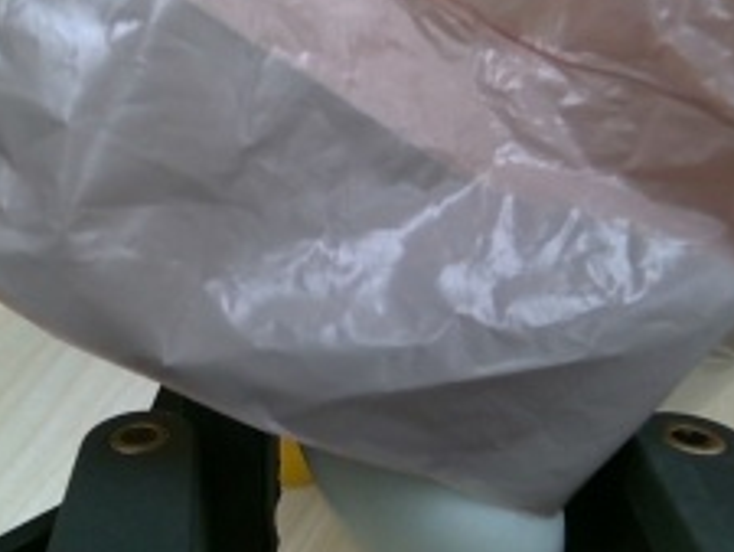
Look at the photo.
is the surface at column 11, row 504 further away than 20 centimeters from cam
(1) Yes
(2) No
(1) Yes
